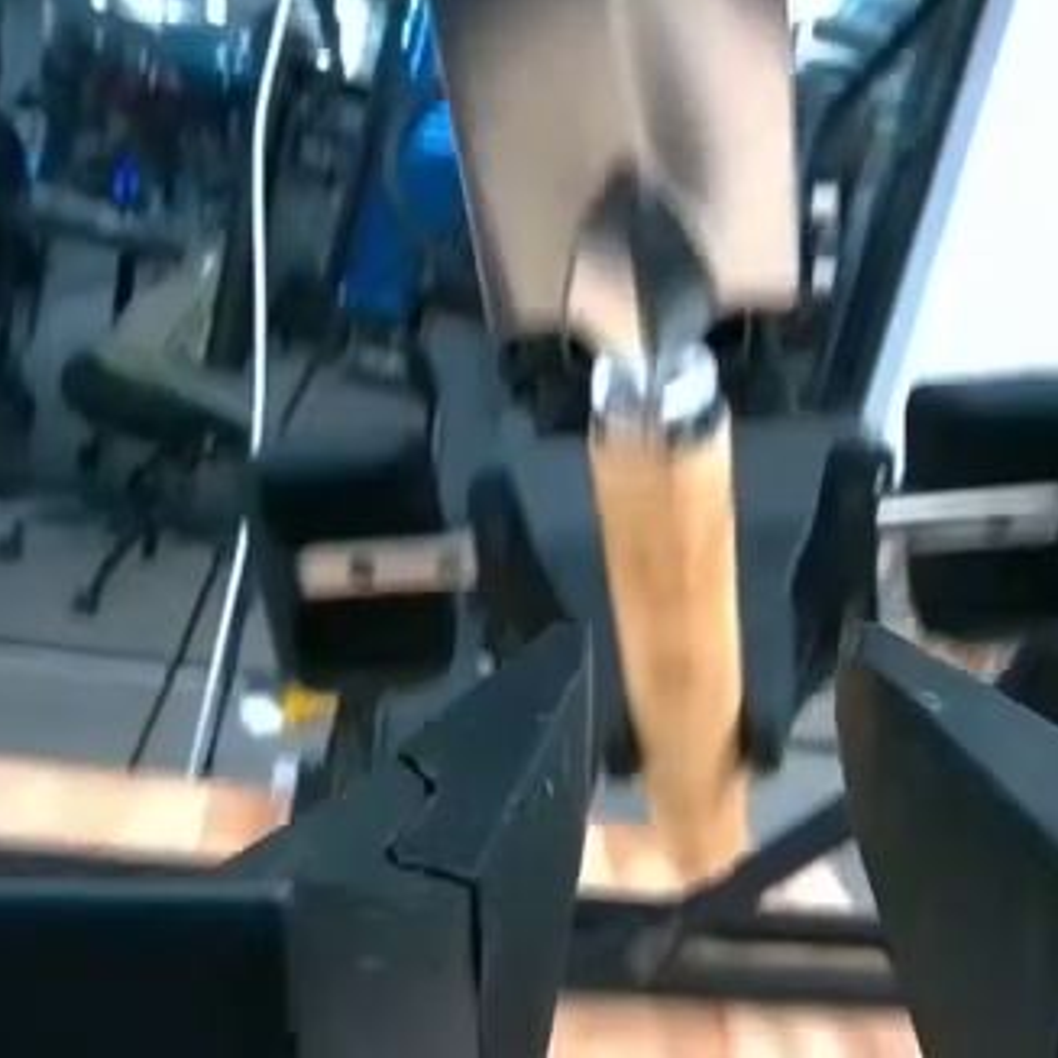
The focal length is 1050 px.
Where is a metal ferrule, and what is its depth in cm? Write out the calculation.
Location: (658, 406)
Opposite edges: (593, 394), (719, 394)
Size in the image = 719 − 593 = 126 px
Actual size ≈ 1.5 cm
Depth = focal length × actual size ÷ size in the image = 1050 × 1.5 ÷ 126 = 12.5 cm
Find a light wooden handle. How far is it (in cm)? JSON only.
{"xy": [658, 480], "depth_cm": 12.8}
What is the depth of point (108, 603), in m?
2.643
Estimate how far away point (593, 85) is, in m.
0.125
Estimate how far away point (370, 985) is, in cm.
4.0
